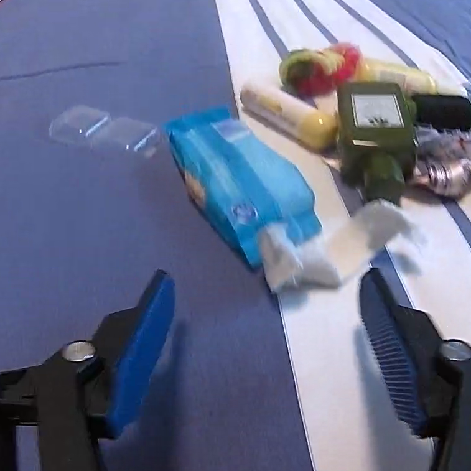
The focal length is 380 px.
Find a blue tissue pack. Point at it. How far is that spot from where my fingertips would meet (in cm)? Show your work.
Where the fingertips would meet: pixel (268, 280), depth ≈ 13.1 cm
Blue tissue pack: pixel (242, 185), depth ≈ 16.3 cm
Ahead = object depth - fingertip depth = 16.3 - 13.1 = 3.2 cm
Right of the fingertips ≈ -1.1 cm
Down from the fingertips ≈ -3.3 cm
Distance = √(ahead² + right² + down²) = √(3.2² + (-1.1)² + (-3.3)²) = 4.7 cm
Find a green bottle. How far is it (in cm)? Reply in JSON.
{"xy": [377, 142], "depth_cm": 18.2}
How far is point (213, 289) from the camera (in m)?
0.145
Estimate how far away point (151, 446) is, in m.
0.099
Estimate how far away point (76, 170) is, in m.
0.192
